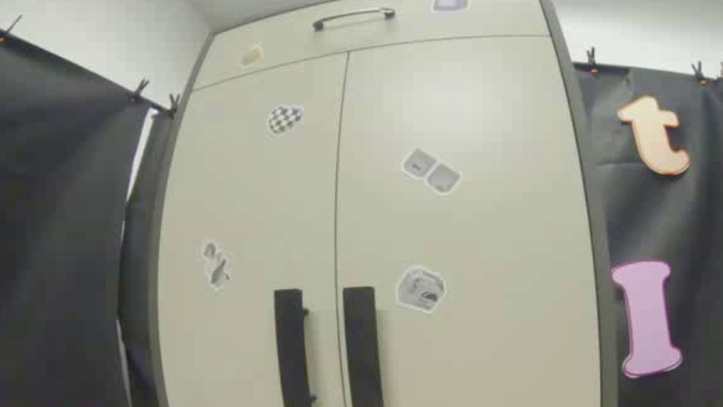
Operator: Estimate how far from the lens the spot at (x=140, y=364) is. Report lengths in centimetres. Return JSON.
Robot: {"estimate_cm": 95.2}
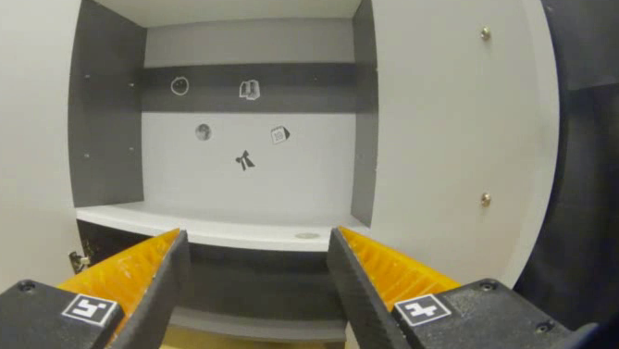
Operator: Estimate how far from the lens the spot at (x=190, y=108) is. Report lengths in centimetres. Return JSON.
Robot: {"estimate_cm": 28.4}
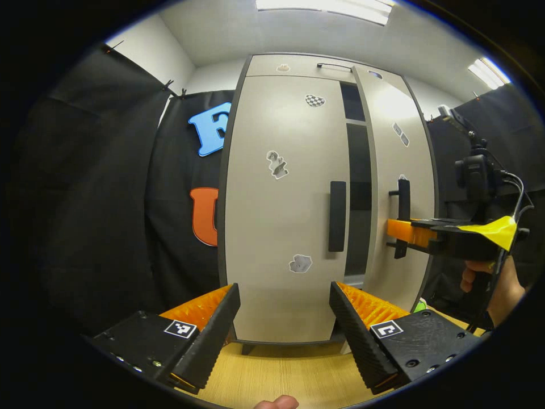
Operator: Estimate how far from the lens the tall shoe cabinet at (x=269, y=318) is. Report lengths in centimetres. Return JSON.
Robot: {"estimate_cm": 33.6}
